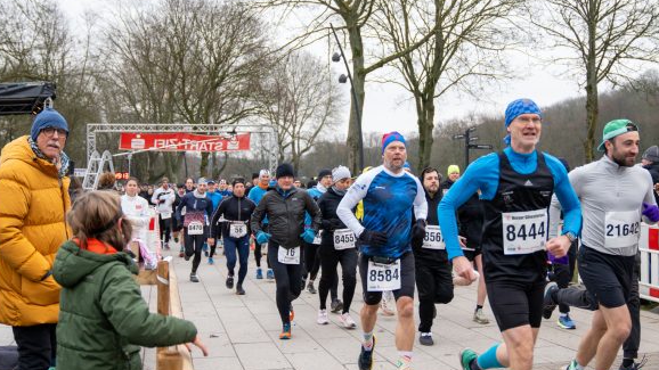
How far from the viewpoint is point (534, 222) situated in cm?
436

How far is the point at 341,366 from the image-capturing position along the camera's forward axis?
267 inches

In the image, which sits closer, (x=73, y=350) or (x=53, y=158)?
(x=73, y=350)

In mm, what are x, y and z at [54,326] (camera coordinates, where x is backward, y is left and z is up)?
(-4444, 1651, -849)

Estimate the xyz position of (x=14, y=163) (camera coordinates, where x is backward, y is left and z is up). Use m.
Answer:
(-4.30, 1.82, 0.13)

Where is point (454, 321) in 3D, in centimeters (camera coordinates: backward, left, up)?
(-908, -156, -171)

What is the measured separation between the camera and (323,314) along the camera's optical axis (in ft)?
30.3

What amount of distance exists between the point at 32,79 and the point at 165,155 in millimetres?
19452

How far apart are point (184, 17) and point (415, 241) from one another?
38.4 m

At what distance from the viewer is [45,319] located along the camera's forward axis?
4276 millimetres

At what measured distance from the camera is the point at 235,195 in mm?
12820

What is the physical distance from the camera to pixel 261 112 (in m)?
46.0

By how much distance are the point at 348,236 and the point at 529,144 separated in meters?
5.15

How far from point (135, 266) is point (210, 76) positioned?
40267mm

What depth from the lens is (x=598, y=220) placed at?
5.23 metres

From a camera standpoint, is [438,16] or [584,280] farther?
[438,16]

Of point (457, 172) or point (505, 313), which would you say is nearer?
point (505, 313)

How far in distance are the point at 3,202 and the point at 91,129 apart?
25744 mm

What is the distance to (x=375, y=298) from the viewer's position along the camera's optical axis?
19.8 feet

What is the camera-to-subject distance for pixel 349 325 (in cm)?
877

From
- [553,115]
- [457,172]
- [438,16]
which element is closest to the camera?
[457,172]

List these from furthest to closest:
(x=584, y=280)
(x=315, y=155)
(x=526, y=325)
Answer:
(x=315, y=155) > (x=584, y=280) > (x=526, y=325)

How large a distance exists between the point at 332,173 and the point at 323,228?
2.53 metres
